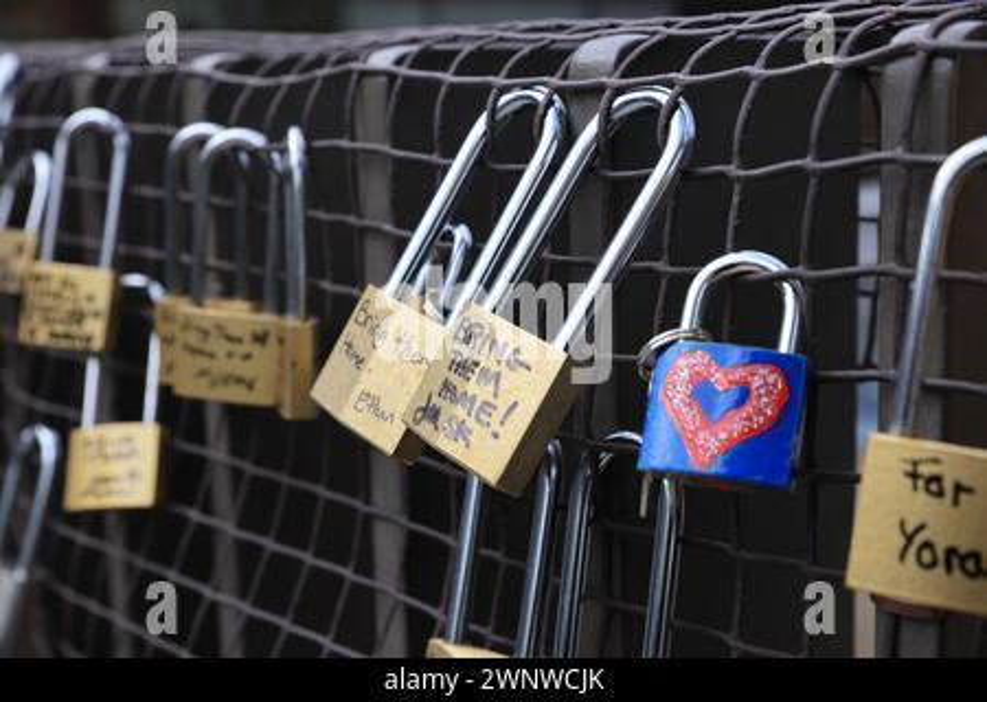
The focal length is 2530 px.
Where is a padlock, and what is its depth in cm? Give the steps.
Pixel: (518, 365)
Endpoints: (457, 461), (663, 88)
Size in pixels = √((663 − 457)² + (461 − 88)²) = 426 px
Actual size ≈ 11.5 cm
Depth = focal length × actual size / size in pixels = 2530 × 11.5 / 426 = 68.3 cm
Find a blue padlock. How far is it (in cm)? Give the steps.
Pixel: (724, 391)
Endpoints: (711, 479), (746, 251)
Size in pixels = √((746 − 711)² + (479 − 251)²) = 231 px
Actual size ≈ 6.0 cm
Depth = focal length × actual size / size in pixels = 2530 × 6.0 / 231 = 65.7 cm
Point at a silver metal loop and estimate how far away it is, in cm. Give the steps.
Pixel: (628, 222)
Endpoints: (498, 310), (678, 102)
Size in pixels = √((678 − 498)² + (310 − 102)²) = 275 px
Actual size ≈ 7.6 cm
Depth = focal length × actual size / size in pixels = 2530 × 7.6 / 275 = 69.9 cm
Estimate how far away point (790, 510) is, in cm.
74.1
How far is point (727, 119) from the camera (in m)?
0.731
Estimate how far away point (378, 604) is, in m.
0.881
